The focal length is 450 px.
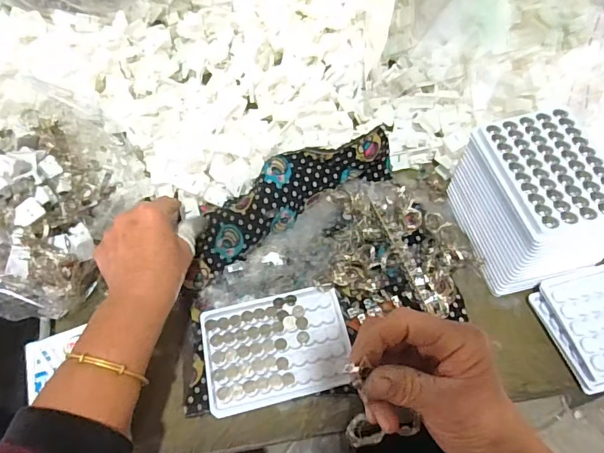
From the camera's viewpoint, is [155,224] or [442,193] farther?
[442,193]

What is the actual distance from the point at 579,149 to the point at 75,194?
1.532 feet

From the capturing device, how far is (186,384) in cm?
40.5

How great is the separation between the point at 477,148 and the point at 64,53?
0.480 metres

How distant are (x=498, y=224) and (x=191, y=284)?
0.298 meters

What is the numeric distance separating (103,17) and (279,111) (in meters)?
0.256

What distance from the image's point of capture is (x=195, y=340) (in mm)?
421

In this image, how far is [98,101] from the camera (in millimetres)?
556

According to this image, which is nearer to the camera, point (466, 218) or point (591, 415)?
point (466, 218)

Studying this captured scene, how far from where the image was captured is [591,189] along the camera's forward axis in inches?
14.71

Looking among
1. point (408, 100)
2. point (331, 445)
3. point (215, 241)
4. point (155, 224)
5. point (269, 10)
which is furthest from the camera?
point (331, 445)

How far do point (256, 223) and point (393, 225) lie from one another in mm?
136

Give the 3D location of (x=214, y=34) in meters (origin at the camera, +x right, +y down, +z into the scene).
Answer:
(-0.121, -0.262, 0.623)

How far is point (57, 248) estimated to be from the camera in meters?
0.416

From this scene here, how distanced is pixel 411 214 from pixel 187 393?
0.933ft

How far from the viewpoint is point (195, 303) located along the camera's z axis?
44.1 centimetres

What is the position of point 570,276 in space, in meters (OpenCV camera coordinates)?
(0.250, 0.047, 0.418)

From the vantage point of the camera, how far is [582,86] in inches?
17.92

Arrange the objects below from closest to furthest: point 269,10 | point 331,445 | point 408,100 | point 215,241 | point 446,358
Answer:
point 446,358
point 215,241
point 408,100
point 269,10
point 331,445

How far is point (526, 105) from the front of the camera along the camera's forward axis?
0.478 m

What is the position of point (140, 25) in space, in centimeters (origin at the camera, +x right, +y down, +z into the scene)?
(-20.6, -25.6, 58.1)

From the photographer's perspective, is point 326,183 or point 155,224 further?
point 326,183

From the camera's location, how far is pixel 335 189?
47.9 centimetres
